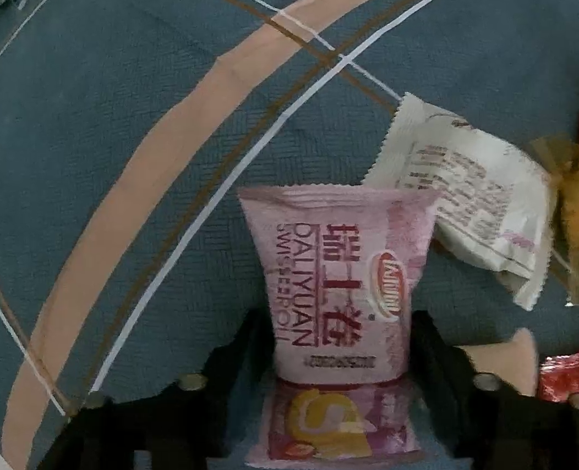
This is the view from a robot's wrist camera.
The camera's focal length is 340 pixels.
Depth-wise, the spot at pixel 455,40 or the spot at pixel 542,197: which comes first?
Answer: the spot at pixel 542,197
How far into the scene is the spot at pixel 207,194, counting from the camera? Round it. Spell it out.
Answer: thirteen centimetres
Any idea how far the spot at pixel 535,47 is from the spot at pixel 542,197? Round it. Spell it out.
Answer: eleven centimetres
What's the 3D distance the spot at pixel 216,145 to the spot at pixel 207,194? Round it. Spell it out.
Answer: two centimetres
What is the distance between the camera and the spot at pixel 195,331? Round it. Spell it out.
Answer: thirteen centimetres
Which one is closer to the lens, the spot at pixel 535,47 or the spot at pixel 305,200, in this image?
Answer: the spot at pixel 305,200
